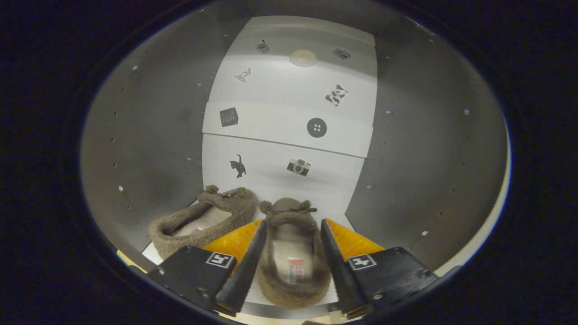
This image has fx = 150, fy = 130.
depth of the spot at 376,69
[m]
0.232 meters
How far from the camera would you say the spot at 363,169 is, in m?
0.287 meters
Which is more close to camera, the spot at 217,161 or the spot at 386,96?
The spot at 386,96
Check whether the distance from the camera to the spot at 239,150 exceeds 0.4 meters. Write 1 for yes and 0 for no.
0
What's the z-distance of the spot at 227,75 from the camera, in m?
0.232 meters
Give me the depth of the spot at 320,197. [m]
0.310 meters
